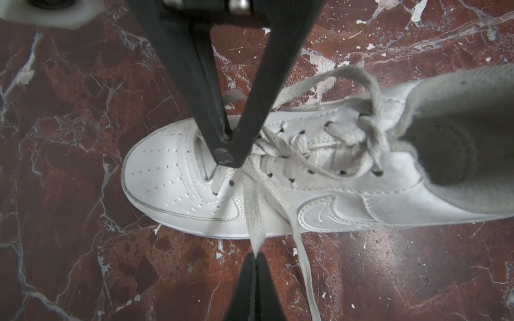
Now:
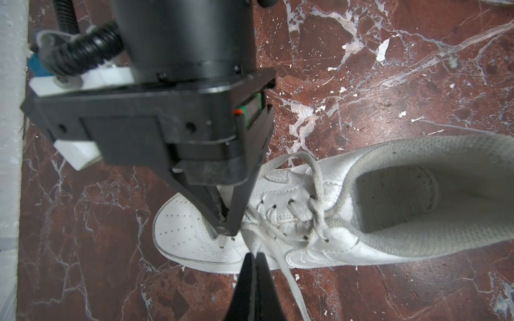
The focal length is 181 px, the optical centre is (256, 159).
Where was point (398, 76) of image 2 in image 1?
[432, 41]
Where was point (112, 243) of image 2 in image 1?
[66, 192]
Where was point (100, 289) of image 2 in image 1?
[42, 248]
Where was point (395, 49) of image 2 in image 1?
[433, 11]
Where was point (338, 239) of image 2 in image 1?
[399, 170]
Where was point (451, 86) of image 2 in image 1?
[487, 59]
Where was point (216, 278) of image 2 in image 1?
[197, 245]
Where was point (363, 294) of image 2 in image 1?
[369, 277]
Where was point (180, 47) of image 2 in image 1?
moved
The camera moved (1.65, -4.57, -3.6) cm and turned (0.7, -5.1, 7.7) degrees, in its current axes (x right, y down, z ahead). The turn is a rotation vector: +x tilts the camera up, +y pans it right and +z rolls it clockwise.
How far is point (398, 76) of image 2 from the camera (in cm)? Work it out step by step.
Same point in image 1: (432, 41)
Lens distortion: small, but non-square pixels can throw off triangulation
Estimated depth: about 20.3 cm
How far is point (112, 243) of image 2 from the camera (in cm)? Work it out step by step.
Same point in image 1: (66, 192)
Lens distortion: small, but non-square pixels can throw off triangulation
Estimated depth: about 24.8 cm
